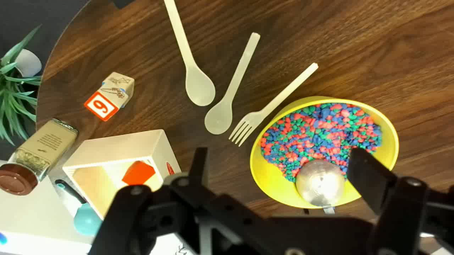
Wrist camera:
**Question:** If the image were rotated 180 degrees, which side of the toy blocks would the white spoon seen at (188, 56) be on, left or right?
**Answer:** Left.

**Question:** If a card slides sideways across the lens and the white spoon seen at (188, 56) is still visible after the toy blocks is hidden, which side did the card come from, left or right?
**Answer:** Left.

